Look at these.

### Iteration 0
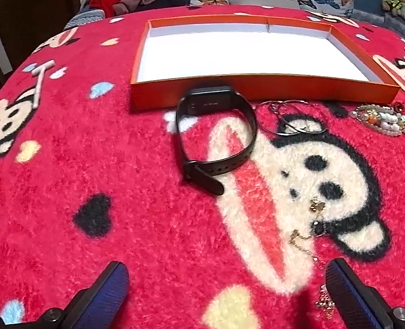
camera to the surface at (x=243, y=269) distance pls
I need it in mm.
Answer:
about 133 millimeters
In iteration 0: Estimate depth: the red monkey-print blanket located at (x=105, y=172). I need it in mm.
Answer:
about 183 millimeters

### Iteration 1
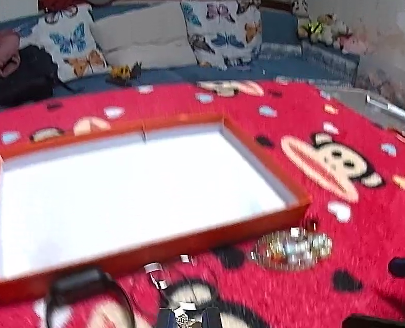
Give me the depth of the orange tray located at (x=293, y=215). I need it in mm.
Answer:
about 305 millimeters
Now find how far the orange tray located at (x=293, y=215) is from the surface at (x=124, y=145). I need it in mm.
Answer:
about 223 millimeters
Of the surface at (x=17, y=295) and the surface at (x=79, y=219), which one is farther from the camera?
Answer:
the surface at (x=79, y=219)

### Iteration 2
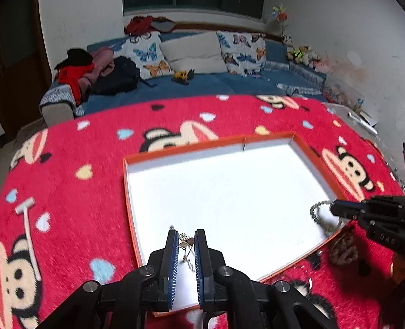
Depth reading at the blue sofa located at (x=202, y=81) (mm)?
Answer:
about 1379 millimeters
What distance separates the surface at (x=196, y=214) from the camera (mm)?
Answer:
about 218 millimeters
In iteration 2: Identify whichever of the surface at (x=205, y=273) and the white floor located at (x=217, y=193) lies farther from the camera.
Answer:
the white floor located at (x=217, y=193)

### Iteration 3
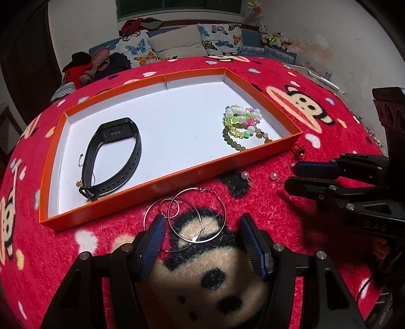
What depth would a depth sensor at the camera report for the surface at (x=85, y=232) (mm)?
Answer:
about 111 millimeters
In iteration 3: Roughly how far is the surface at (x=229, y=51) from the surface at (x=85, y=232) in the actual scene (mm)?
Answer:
about 2022 millimeters
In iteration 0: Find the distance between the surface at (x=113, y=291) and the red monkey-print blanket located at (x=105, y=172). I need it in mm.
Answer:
about 103 millimeters

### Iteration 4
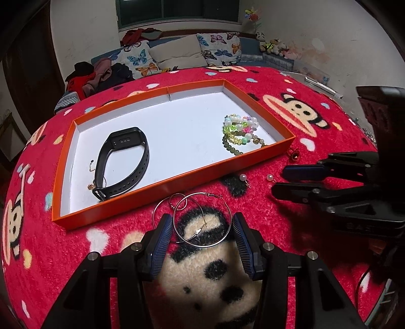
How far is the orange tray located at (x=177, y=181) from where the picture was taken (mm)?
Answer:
about 136 millimeters
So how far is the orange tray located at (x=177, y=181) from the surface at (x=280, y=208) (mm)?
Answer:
about 109 millimeters
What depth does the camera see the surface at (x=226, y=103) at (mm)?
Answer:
about 262 millimeters
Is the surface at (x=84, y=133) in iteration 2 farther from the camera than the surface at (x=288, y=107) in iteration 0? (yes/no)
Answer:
yes

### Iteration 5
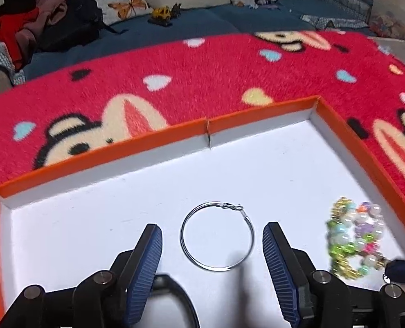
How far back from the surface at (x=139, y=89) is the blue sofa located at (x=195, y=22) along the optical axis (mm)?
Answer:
about 909 millimeters
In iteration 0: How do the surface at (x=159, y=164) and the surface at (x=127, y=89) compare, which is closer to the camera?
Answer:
the surface at (x=159, y=164)
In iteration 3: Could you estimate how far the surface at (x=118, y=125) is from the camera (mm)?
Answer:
about 153 millimeters
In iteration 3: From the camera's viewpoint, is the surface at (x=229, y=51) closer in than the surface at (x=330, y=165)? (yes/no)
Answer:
no
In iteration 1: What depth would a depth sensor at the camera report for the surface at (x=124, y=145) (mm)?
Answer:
about 395 millimeters
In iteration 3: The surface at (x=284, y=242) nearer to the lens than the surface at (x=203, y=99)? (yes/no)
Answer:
yes
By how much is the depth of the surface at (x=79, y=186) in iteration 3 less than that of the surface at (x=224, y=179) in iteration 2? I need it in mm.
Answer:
126 millimeters
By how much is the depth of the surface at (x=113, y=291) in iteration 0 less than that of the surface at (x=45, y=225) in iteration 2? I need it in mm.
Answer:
77 millimeters
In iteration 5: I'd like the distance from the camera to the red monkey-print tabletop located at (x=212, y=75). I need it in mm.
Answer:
about 283 millimeters
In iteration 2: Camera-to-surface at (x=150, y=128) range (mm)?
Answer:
about 332 millimeters
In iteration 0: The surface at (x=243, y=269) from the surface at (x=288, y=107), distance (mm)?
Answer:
about 163 millimeters
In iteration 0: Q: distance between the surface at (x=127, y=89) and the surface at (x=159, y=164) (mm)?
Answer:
about 119 millimeters
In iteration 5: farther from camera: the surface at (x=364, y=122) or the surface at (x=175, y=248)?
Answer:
the surface at (x=364, y=122)
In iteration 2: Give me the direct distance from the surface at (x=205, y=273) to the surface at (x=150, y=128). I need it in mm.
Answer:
about 299 millimeters
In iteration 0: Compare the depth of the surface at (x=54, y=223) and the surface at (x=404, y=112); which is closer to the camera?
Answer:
the surface at (x=54, y=223)
